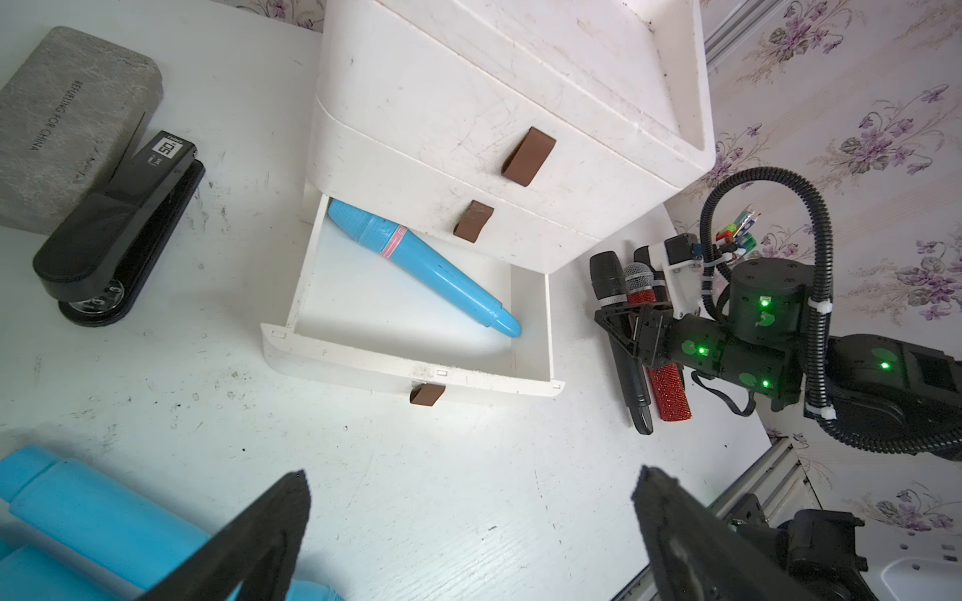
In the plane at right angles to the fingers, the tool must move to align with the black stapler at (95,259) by 23.9 centimetres left and 1.1 centimetres up.
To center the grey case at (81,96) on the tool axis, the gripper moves 30.0 centimetres left and 9.9 centimetres up.
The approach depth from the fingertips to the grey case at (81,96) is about 23.2 centimetres.
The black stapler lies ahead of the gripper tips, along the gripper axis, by 13.7 centimetres.
